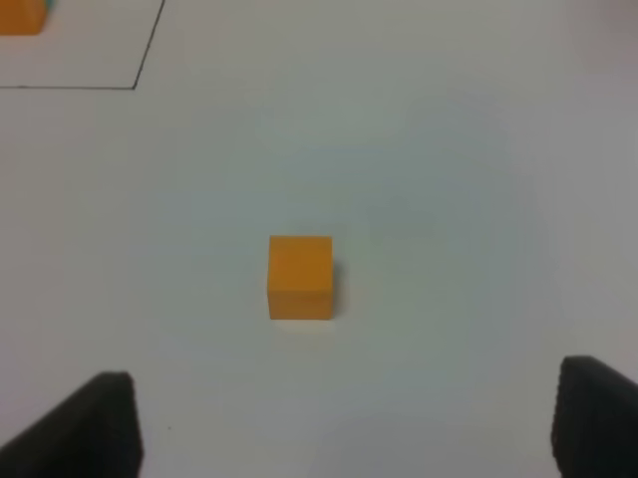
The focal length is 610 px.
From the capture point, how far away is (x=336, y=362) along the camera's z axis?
0.37m

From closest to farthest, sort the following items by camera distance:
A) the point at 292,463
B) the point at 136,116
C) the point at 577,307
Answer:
the point at 292,463
the point at 577,307
the point at 136,116

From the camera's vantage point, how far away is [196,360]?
36.9 centimetres

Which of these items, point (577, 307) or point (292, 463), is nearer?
point (292, 463)

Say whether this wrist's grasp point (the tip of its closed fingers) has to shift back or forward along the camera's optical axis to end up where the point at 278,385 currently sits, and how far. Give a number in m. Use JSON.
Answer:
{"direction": "forward", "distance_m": 0.241}

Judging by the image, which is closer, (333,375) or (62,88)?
(333,375)

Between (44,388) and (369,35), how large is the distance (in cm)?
40.9

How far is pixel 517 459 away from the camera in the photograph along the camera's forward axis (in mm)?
337

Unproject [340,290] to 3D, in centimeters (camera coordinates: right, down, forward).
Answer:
(1.3, 3.3, 40.2)

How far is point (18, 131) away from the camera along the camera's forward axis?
19.09 inches

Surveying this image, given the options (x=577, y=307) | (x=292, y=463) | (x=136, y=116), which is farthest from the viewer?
(x=136, y=116)

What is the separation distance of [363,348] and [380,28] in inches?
13.31

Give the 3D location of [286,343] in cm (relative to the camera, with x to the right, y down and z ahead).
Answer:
(-2.2, 6.4, 37.8)

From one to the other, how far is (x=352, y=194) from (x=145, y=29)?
10.80 inches

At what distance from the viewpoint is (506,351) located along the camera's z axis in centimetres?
37.8

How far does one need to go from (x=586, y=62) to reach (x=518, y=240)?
0.23m

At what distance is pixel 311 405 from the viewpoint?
35.4 centimetres

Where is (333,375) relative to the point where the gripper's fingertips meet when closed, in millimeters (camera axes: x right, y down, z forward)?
(5, 52, 245)

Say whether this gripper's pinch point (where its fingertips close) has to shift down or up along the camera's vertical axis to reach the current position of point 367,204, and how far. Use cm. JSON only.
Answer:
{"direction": "up", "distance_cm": 5.6}

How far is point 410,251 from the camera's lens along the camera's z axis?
422 millimetres

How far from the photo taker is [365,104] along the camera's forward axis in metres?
0.51

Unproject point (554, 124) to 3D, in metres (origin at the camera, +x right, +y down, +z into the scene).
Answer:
(0.192, -0.095, 0.503)

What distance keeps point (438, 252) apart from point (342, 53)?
0.23 metres

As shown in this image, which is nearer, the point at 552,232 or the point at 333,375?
the point at 333,375

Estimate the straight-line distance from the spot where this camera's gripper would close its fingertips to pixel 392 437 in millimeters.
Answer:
241

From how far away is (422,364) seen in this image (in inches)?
14.59

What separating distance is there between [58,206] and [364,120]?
0.803 feet
